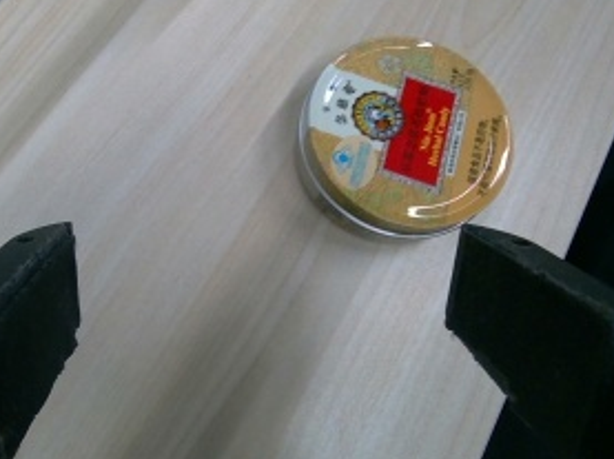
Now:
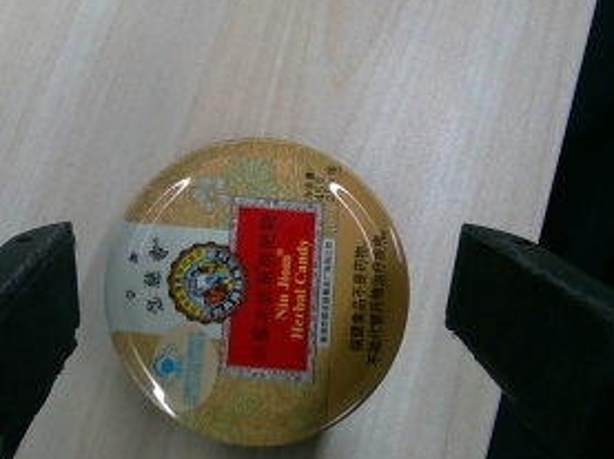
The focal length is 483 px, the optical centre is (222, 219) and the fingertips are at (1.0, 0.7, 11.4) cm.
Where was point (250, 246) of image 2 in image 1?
[410, 102]
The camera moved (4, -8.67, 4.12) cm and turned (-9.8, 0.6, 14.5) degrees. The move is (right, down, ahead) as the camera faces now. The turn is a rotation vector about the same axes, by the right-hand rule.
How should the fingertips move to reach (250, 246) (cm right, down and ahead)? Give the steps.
Match in image 1: (410, 102)
Lens distortion: small
With the camera's turn undone = (410, 102) rotated by (9.8, -0.6, -14.5) degrees = (368, -36)
Parallax in y = -36 - 246 = -282 px
Pixels from centre = -36 - 219 = -255 px
Depth = (focal length * move down - pixels from centre * move ahead) / parallax = (483 * (-8.67) - (-255) * 4.12) / (-282) = (-4187.61 - (-1050.6)) / (-282) = -3137.01 / (-282) = 11.1 cm
Right of the camera = (x - centre x) * depth / focal length = (250 - 222) * 11.1 / 483 = 0.6 cm
Down from the camera = (y - centre y) * depth / focal length = (246 - 219) * 11.1 / 483 = 0.6 cm
Offset = (right, down, depth) - fingertips = (0.6, 0.6, 11.1) - (1.0, 0.7, 11.4) = (-0.4, -0.1, -0.3) cm
Is that point where the fingertips would close? yes
